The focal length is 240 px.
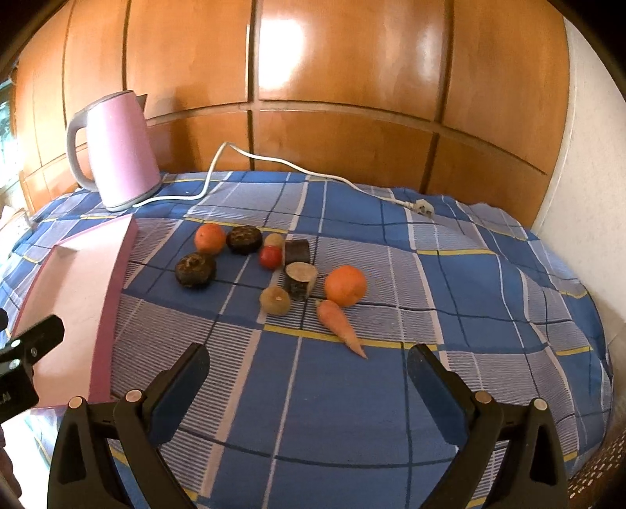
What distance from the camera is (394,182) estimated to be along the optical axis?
0.472 meters

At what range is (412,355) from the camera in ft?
0.319

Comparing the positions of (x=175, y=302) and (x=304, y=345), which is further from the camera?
(x=175, y=302)

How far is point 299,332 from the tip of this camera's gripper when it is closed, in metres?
0.078

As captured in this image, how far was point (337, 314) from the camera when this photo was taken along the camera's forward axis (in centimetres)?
20.2

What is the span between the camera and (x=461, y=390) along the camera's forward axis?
0.208ft

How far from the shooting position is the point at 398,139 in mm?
408

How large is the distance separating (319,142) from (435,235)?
29.6 cm

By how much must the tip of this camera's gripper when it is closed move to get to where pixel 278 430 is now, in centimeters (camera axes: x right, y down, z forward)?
(-2.1, 7.0, 0.8)

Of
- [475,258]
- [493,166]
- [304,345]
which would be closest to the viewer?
[304,345]

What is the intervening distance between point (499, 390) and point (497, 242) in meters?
0.312

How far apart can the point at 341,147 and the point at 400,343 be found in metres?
0.401

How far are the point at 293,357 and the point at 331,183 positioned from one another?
12.49 inches

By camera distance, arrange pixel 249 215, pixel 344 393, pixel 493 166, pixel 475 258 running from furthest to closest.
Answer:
pixel 493 166, pixel 249 215, pixel 475 258, pixel 344 393

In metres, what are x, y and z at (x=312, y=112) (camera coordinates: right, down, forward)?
(0.009, -0.319, 0.401)

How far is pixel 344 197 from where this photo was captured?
0.377 m

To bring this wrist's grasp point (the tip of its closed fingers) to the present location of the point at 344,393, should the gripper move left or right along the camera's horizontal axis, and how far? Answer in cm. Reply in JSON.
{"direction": "right", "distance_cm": 2.6}

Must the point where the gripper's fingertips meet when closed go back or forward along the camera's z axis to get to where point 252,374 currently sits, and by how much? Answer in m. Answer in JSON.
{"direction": "forward", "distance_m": 0.041}

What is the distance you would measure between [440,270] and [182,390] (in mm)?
304

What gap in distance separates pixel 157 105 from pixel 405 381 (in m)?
0.702

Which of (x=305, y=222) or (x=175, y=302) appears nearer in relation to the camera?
(x=175, y=302)

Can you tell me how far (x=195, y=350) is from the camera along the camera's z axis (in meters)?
0.092

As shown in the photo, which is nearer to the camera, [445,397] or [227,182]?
[445,397]

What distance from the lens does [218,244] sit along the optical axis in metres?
0.260

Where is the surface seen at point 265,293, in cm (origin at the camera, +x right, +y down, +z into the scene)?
(-3.8, 1.8, 21.1)

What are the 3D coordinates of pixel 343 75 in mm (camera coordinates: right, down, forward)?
(67, -374, 337)

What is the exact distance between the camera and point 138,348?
0.169 metres
